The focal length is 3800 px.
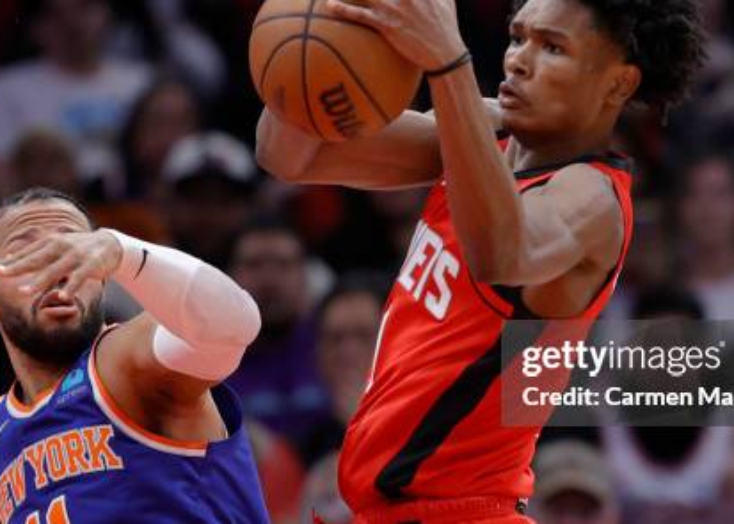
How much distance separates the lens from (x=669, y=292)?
623 inches

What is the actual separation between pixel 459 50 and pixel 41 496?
5.47 ft

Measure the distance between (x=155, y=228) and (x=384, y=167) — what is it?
272 inches

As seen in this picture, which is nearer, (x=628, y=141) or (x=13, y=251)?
(x=13, y=251)

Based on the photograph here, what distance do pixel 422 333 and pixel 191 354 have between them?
2.57ft

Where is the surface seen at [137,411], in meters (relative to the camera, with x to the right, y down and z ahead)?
(-0.55, 0.36, 9.08)

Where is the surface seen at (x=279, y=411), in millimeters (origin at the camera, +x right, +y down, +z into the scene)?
(-365, 626, 15937)

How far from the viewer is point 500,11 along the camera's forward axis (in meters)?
20.1

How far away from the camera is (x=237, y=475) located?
30.3ft

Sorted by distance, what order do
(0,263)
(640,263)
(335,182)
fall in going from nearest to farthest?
(0,263)
(335,182)
(640,263)

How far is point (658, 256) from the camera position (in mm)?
16901

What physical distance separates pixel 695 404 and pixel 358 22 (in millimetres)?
6643

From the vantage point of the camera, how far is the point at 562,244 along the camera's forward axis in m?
8.66

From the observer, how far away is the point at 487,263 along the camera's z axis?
8379 mm

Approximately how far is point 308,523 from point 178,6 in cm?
647

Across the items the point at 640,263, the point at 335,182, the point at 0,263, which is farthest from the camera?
the point at 640,263

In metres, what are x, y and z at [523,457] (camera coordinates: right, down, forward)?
(0.39, 0.48, 9.36)

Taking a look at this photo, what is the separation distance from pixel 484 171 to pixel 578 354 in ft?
4.77

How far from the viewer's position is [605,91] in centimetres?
919

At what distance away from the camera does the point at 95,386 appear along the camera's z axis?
30.0ft

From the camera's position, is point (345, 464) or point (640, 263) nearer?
point (345, 464)

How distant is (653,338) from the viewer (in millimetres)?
14869
